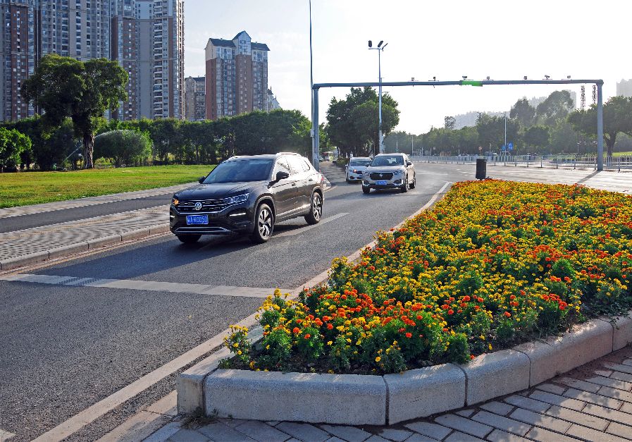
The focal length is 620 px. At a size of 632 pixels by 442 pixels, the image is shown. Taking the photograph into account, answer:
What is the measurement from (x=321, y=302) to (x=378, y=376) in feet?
4.46

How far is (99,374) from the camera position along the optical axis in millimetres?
4512

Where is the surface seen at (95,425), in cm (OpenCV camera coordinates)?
(-131, 121, 367)

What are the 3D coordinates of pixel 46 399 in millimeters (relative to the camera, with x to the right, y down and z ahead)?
(-1770, 1170, 4066)

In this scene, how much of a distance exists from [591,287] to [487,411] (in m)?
2.32

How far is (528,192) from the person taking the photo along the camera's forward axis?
15.2 metres

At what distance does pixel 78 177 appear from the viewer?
37219 mm

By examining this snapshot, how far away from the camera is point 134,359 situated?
4.82m

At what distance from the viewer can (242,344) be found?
13.4 ft

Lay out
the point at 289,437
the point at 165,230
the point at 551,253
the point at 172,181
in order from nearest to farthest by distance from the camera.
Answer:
the point at 289,437 < the point at 551,253 < the point at 165,230 < the point at 172,181

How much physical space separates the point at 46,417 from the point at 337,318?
6.51 feet

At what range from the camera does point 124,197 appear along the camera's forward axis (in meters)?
22.6

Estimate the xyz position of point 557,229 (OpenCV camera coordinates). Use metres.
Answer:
(3.26, 0.11, 8.35)

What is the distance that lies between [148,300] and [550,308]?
13.9 feet

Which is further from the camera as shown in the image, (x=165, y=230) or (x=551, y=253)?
(x=165, y=230)

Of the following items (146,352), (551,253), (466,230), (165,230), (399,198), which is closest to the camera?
(146,352)

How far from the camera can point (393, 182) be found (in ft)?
80.8

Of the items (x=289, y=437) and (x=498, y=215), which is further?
(x=498, y=215)

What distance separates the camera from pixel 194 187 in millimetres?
11648

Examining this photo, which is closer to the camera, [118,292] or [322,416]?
[322,416]

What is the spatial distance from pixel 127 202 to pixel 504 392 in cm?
1814

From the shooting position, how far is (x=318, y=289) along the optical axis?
557 centimetres

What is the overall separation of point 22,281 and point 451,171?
4585 cm
